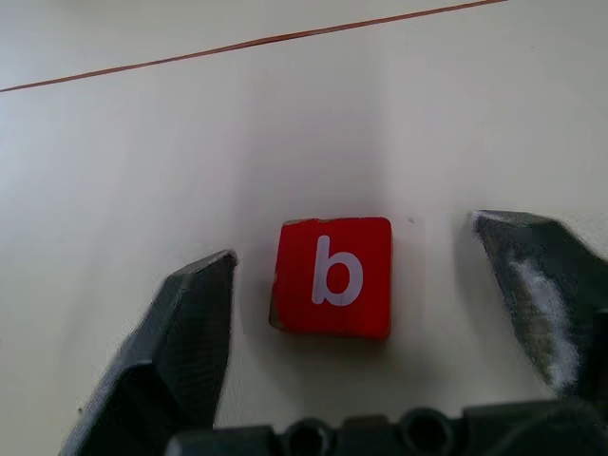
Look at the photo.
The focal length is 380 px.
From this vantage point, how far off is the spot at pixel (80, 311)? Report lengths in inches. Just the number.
4.9
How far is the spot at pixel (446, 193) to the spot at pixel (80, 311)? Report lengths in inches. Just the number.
4.9
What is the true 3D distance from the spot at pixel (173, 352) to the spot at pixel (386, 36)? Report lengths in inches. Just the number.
5.3
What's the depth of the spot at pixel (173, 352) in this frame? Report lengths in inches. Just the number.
2.6
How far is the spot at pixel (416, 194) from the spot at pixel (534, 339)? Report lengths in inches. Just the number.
2.0
